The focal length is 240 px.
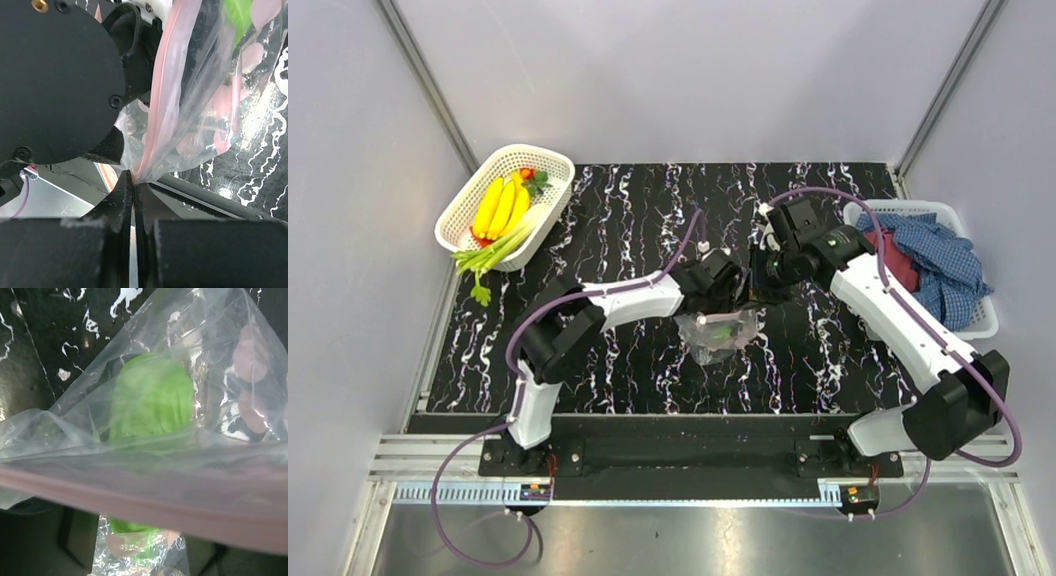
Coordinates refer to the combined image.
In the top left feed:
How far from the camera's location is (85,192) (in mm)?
509

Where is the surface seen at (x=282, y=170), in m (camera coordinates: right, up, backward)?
(0.171, -0.033, -0.294)

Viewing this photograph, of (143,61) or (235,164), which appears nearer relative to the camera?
(143,61)

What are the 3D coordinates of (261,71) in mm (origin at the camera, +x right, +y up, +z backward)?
(127, 79, -257)

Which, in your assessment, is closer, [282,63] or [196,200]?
[282,63]

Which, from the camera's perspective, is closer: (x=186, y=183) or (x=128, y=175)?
(x=128, y=175)

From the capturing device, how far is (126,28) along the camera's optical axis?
0.140 metres

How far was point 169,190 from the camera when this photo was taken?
40.0 cm

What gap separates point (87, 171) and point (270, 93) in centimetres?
34.6

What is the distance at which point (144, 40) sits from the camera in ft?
0.466

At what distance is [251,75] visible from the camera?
0.262 meters

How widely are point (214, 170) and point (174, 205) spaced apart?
10.5 cm

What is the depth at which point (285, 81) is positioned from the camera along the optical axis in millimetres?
250

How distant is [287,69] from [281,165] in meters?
0.115

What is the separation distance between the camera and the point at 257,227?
3.4 cm

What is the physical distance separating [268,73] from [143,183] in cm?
21.0

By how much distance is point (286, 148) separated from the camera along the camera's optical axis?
0.280m
